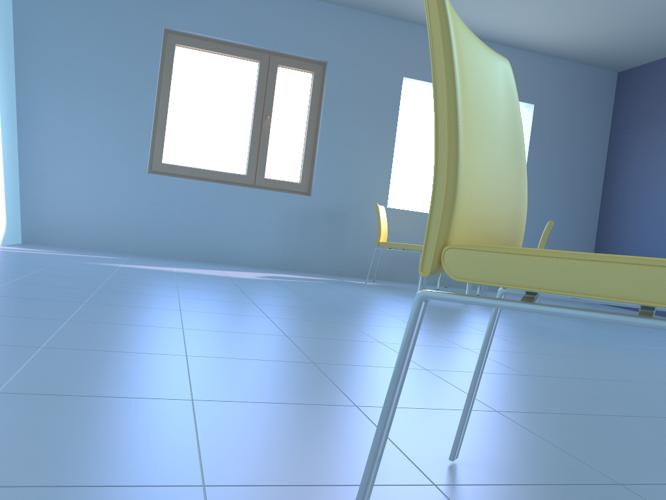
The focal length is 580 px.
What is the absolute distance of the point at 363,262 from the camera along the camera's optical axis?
5.56m

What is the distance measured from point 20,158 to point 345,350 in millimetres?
3975

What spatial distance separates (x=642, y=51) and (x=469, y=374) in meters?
5.15

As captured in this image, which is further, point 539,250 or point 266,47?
point 266,47

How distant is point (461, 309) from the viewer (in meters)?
3.71

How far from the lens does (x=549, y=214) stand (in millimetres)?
6107

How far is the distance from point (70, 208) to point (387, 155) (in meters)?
2.88

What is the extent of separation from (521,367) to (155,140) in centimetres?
403

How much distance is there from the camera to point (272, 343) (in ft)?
6.08

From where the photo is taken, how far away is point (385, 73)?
552cm

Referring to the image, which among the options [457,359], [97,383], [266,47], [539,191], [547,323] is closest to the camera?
[97,383]

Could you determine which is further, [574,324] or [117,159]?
[117,159]

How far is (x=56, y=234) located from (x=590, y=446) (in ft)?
15.2

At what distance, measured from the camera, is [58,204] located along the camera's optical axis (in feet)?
15.7

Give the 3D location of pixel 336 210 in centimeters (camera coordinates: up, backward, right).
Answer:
(37, -546, 3)

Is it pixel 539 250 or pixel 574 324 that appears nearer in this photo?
pixel 539 250

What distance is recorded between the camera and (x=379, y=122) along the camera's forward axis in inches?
218

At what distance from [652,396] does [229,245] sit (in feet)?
13.0

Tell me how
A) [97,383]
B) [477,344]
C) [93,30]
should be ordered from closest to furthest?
[97,383] → [477,344] → [93,30]

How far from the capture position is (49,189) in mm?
4772

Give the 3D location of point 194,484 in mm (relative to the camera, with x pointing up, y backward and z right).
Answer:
(-323, -796, -192)

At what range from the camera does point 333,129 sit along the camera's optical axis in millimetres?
5410

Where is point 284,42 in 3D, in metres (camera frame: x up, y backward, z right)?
(1.88, -5.24, -0.44)
